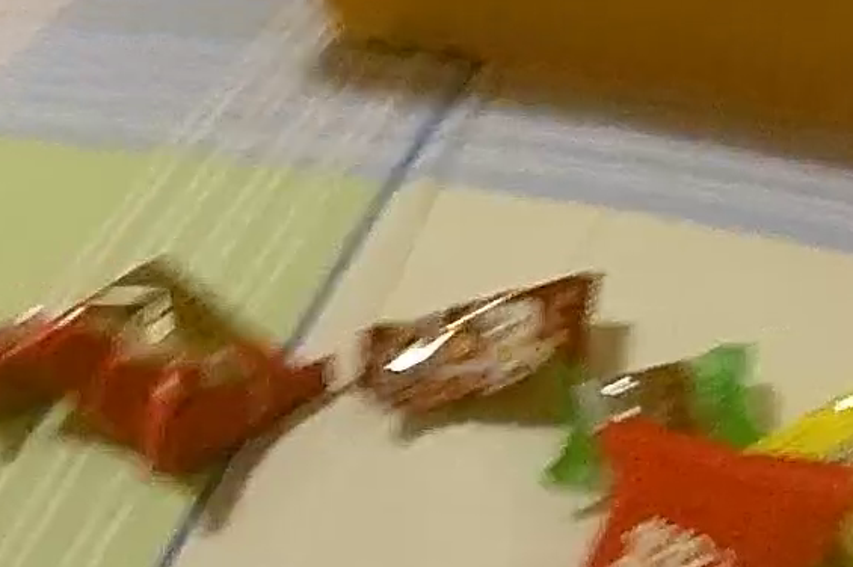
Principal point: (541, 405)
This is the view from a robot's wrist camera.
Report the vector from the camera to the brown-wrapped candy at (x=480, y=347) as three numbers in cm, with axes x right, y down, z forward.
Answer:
-1.5, -1.5, 22.8
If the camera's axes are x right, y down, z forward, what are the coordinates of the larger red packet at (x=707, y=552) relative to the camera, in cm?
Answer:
2.4, 2.1, 18.1
